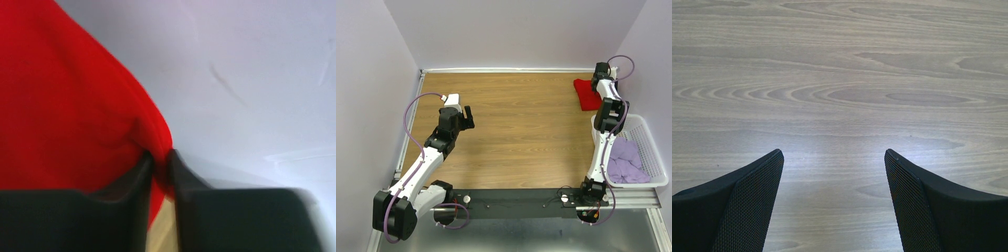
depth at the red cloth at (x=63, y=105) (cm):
13.5
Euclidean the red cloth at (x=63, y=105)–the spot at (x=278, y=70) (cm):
13.5
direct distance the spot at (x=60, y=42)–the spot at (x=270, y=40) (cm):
11.8
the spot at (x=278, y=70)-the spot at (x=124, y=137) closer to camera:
spot at (x=278, y=70)
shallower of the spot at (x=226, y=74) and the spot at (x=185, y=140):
spot at (x=226, y=74)
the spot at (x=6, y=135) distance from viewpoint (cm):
13.2
